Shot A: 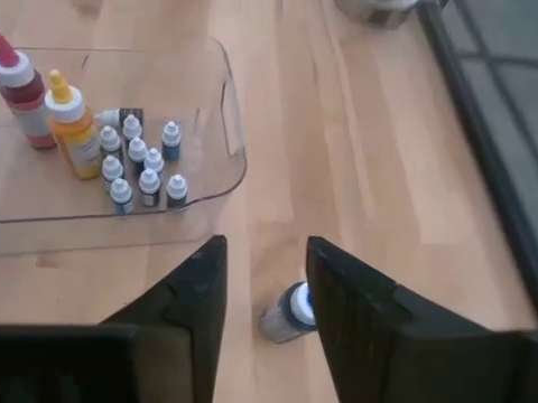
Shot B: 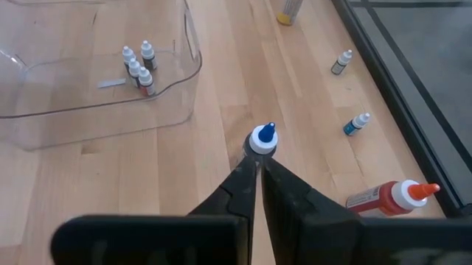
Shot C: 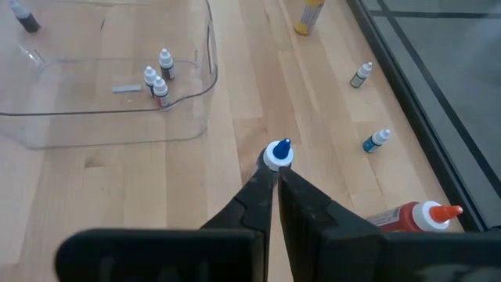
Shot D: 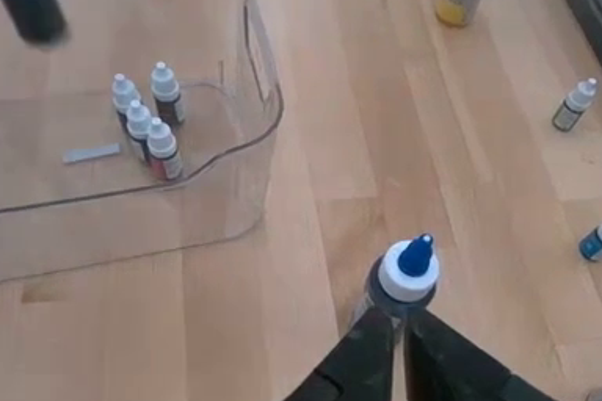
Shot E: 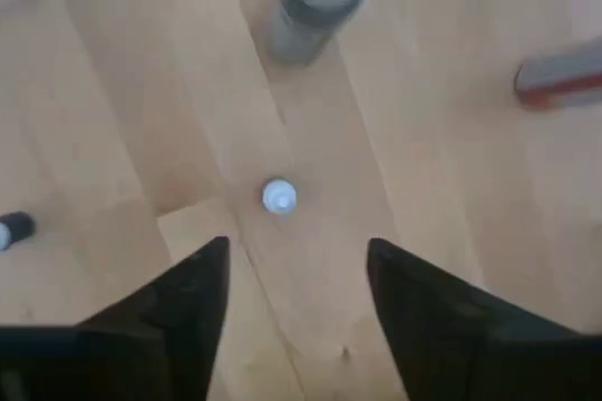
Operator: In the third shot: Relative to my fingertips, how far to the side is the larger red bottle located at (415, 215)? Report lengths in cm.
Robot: Right 15.2 cm
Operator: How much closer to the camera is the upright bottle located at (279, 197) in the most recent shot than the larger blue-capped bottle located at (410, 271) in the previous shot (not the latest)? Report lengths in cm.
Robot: 3.4 cm
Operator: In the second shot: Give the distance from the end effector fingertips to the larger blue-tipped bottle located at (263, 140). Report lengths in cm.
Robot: 12.9 cm
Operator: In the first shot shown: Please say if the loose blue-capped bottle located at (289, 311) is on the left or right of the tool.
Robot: Right
